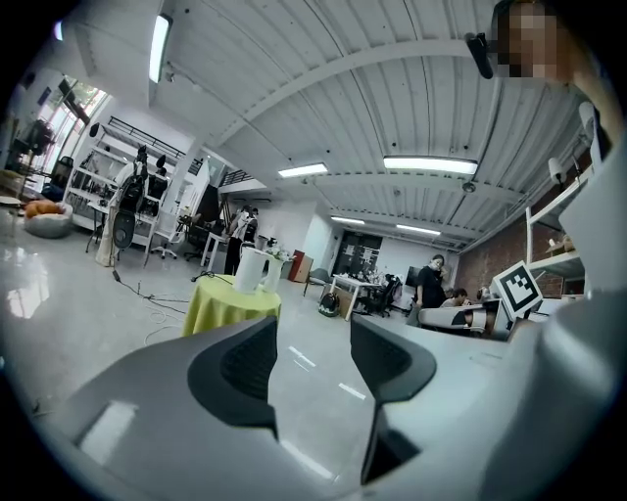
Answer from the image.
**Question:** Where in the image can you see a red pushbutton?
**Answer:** I don't see any red pushbutton in this image.

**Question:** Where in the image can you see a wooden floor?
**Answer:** I can't answer that: there isn't a wooden floor in the photo.

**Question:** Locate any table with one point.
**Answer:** (x=229, y=308)

